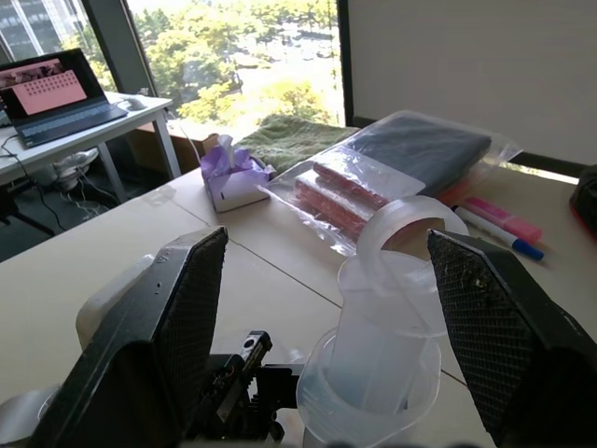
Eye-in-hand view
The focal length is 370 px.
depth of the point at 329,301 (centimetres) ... 38.9
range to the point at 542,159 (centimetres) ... 64.3
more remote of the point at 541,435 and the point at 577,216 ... point at 577,216
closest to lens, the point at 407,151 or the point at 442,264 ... point at 442,264
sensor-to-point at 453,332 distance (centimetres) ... 8.5
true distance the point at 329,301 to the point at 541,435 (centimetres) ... 33.2
